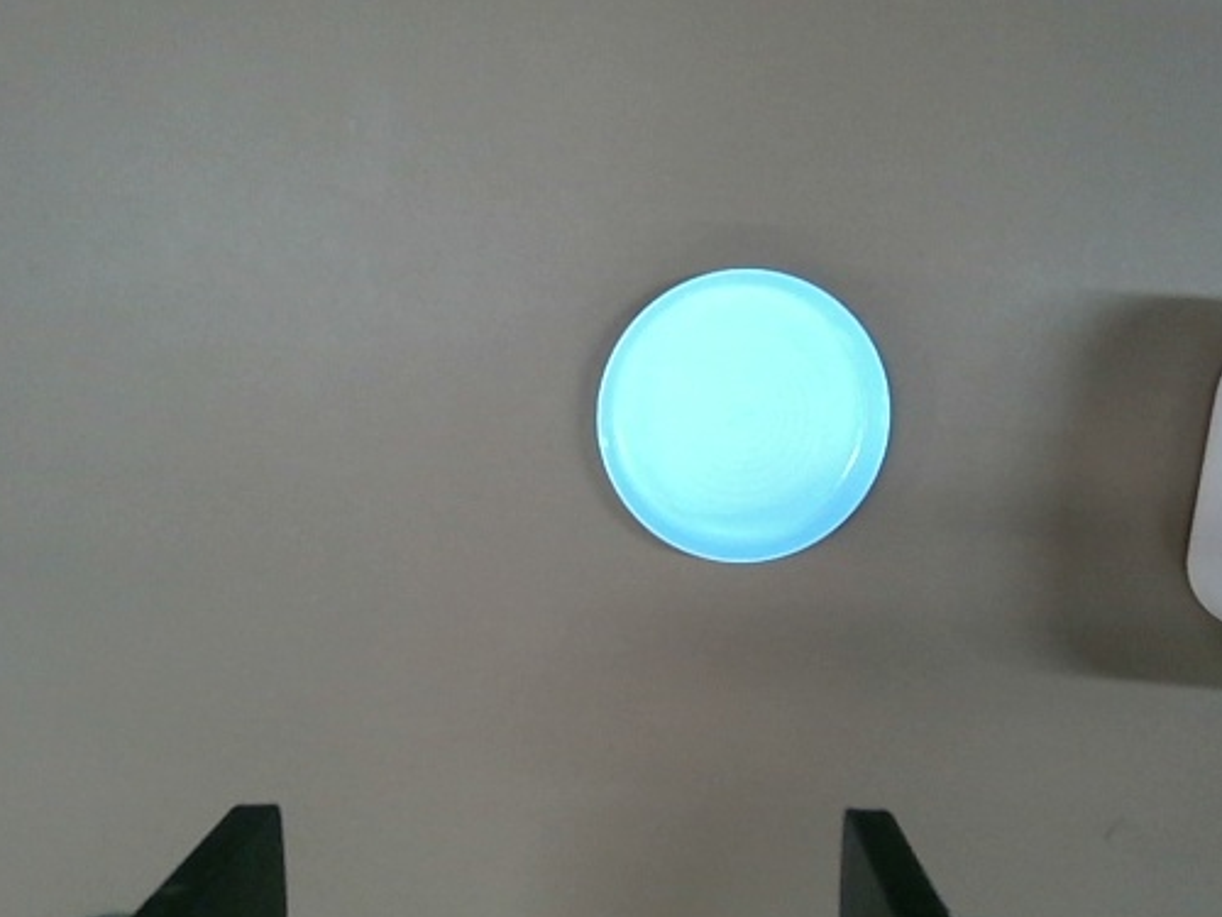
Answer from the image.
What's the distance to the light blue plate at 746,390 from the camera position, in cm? 61.2 centimeters.
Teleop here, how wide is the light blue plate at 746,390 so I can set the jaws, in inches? 7.3 inches.
